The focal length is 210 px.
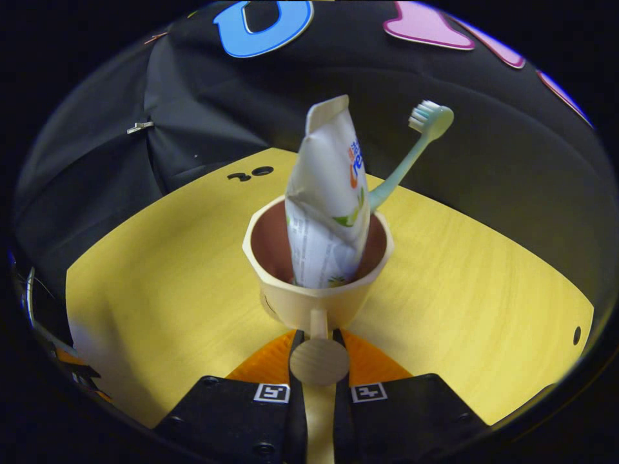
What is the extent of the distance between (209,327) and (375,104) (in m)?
0.433

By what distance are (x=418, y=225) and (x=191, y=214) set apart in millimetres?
421

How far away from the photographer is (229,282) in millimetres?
258

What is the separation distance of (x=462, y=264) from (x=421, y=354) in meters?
0.155

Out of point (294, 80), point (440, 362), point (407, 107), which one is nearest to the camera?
point (440, 362)

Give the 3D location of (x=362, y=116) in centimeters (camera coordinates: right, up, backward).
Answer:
(9.1, 23.2, -30.5)

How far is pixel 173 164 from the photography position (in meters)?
0.621

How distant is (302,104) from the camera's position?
36.3cm

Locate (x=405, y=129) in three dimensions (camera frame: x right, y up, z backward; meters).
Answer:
(0.152, 0.190, -0.271)

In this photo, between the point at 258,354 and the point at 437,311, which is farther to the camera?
the point at 437,311

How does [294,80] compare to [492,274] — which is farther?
[294,80]

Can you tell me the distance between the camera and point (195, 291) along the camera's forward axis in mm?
250

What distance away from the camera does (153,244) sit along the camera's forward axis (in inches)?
12.25

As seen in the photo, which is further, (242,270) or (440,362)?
(242,270)

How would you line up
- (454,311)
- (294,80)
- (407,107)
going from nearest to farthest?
(454,311) → (407,107) → (294,80)

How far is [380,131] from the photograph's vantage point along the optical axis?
1.017ft

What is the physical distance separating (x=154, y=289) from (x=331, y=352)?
0.309 metres

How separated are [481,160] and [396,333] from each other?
0.292m

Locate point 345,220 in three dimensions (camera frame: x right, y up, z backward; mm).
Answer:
(15, 5, -85)

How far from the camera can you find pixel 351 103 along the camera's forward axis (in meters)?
0.292

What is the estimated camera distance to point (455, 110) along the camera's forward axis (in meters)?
0.180

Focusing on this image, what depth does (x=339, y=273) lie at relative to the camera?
109 mm

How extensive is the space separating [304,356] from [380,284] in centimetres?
17.2
